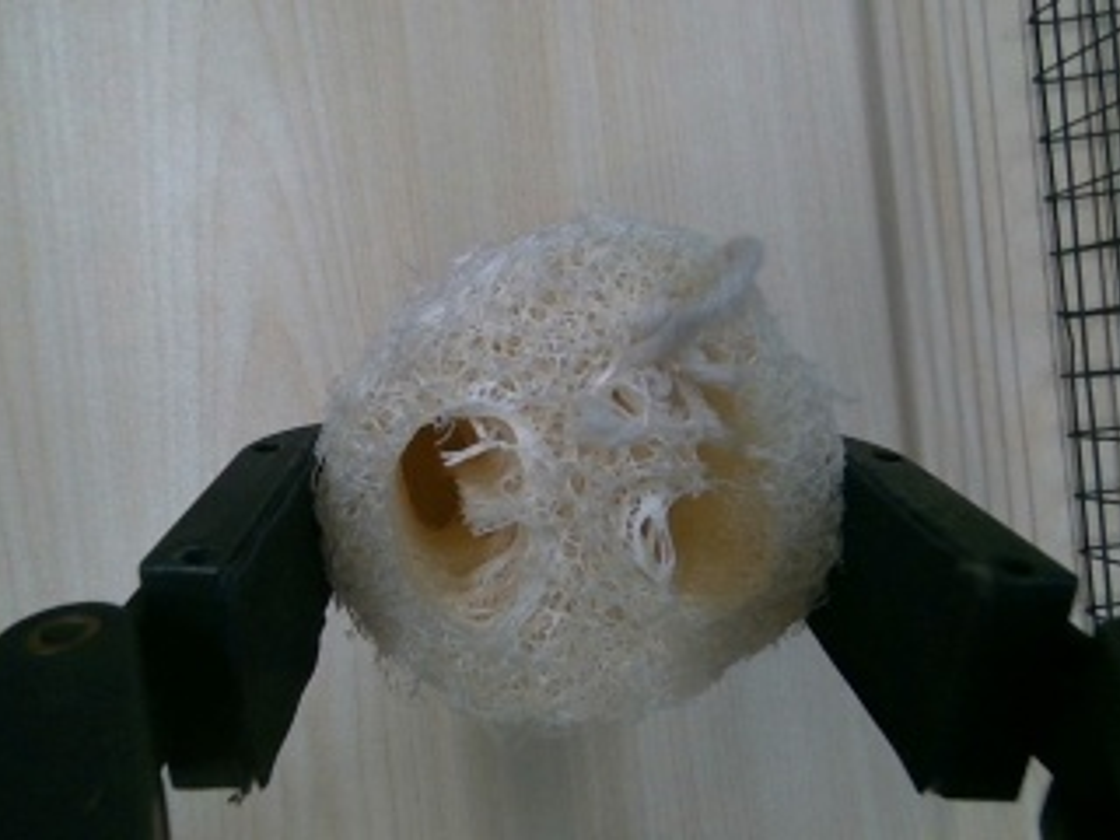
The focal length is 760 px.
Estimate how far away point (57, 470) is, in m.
0.16
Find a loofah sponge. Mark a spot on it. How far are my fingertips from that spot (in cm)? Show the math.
Where the fingertips would meet: pixel (549, 464), depth: about 11.2 cm
Loofah sponge: pixel (579, 488), depth: about 8.0 cm
Forward = object depth - fingertip depth = 8.0 - 11.2 = -3.2 cm
Right of the fingertips: about 0.1 cm
Down from the fingertips: about 0.1 cm
Straight-line distance = sqrt(forward^2 + right^2 + down^2) = sqrt((-3.2)^2 + 0.1^2 + 0.1^2) = 3.2 cm
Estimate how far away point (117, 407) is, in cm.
16.3
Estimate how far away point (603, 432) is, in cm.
7.9
